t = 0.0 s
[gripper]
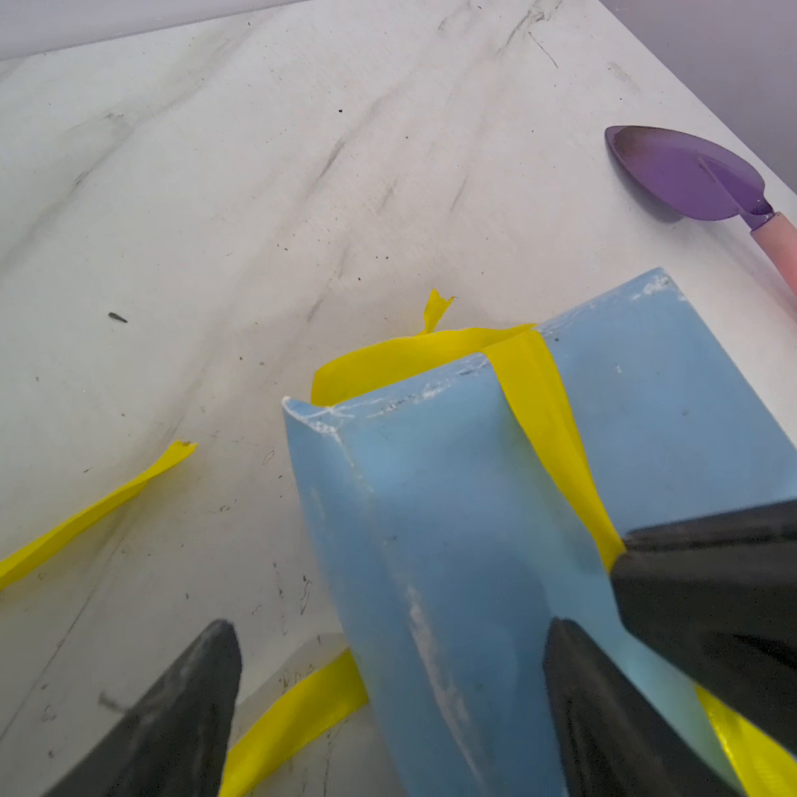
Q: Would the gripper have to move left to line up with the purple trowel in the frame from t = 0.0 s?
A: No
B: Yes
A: A
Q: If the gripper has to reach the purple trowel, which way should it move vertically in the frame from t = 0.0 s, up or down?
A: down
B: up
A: B
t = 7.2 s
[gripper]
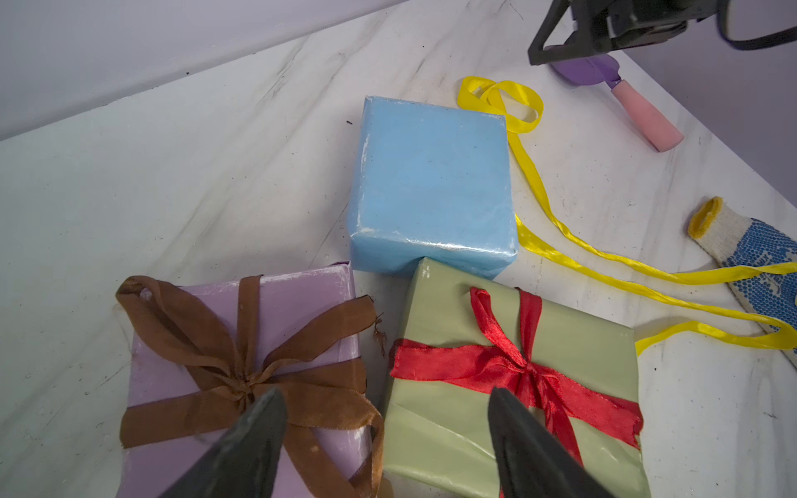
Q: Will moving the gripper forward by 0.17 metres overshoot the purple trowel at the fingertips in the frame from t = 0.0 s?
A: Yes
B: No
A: B
